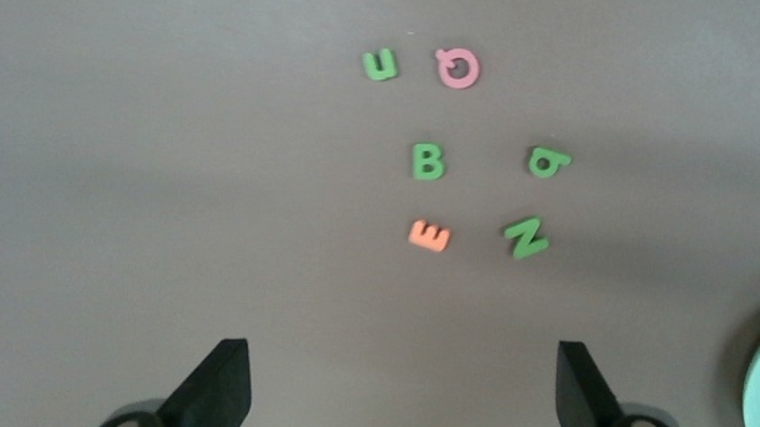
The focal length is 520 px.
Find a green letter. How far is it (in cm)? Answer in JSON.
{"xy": [522, 231], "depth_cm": 45.7}
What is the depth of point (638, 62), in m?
0.43
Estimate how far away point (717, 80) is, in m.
0.43
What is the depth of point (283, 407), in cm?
50.6
